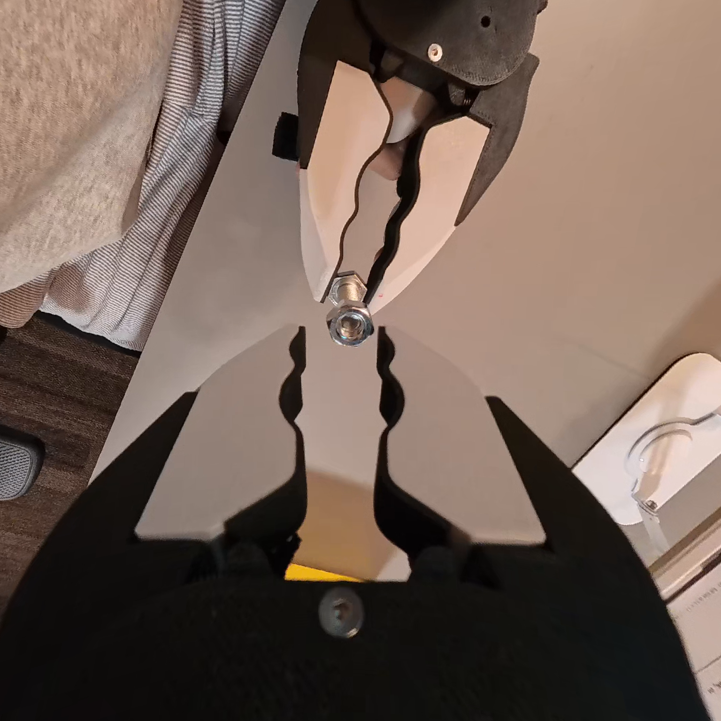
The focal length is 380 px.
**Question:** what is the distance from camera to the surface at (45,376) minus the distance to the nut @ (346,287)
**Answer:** 88.4cm

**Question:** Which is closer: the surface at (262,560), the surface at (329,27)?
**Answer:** The surface at (262,560)

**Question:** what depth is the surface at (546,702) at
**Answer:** 4.5cm

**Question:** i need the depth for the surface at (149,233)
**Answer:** 33.5cm

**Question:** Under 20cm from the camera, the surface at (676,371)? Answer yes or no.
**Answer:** No

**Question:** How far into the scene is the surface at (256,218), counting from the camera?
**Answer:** 28.2cm

